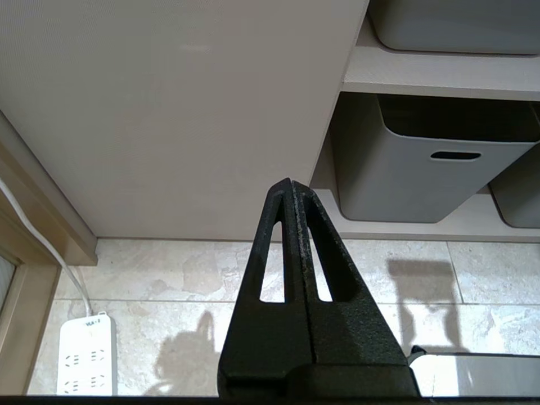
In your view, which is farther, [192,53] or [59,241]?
[59,241]

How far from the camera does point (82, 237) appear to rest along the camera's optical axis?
2.329 feet

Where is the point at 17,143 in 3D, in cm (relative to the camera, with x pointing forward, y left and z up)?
(48.6, 34.6, 8.1)

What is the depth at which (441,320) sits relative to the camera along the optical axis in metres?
0.784

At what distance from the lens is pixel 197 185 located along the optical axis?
2.005 ft

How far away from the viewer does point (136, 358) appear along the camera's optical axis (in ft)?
2.295

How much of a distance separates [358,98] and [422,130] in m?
0.234

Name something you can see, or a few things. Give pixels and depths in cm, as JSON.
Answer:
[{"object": "white power strip", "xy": [87, 354], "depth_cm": 66.6}]

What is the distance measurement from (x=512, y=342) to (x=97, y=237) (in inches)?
36.21

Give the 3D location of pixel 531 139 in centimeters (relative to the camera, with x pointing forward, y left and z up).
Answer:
(60.6, -42.7, 10.4)

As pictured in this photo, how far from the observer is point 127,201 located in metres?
0.648

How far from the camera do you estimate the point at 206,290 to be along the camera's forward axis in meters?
0.770

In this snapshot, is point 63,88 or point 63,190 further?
point 63,190

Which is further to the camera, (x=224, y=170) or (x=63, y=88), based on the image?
(x=224, y=170)

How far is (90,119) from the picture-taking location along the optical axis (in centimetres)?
46.3

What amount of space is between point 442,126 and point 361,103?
249 millimetres

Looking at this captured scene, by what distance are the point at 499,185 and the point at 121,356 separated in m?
0.911

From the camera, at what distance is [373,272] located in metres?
0.819
